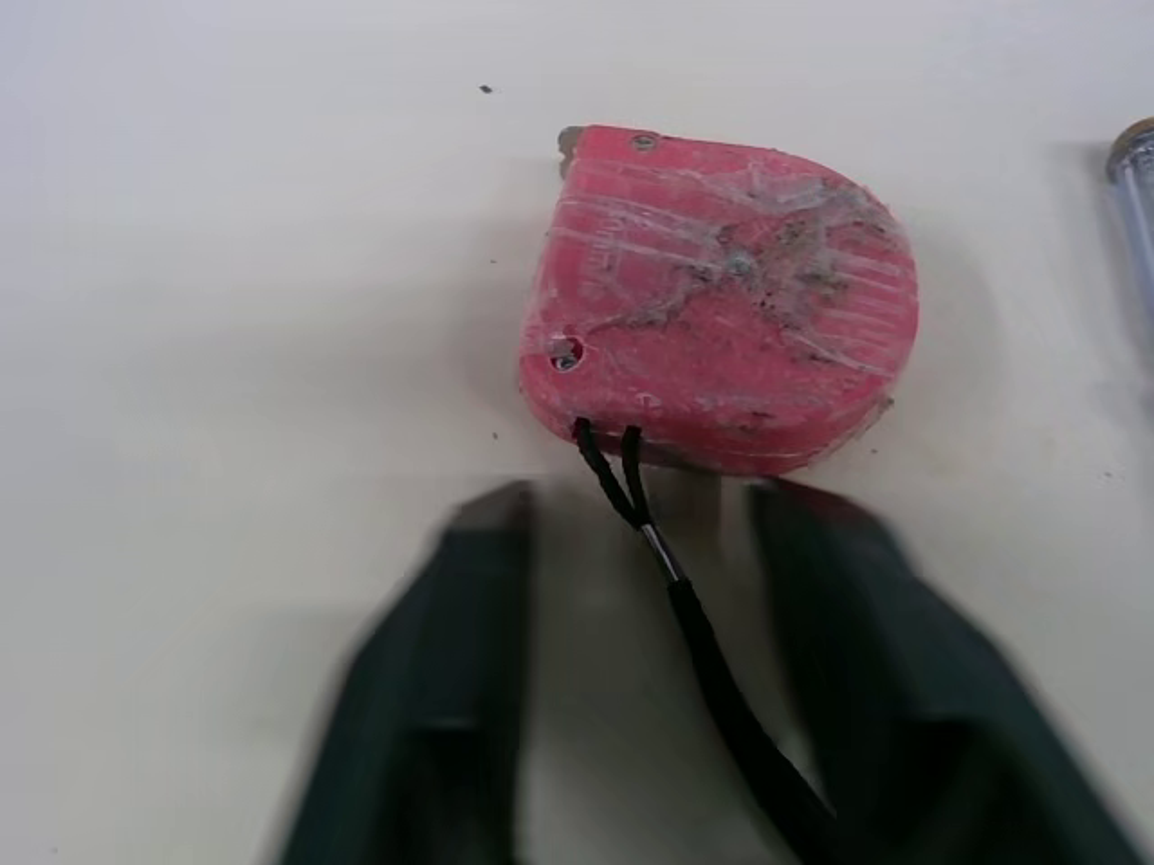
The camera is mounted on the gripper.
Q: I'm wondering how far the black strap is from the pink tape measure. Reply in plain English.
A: Close to 4.7 centimetres.
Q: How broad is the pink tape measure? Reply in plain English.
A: Around 5.4 centimetres across.
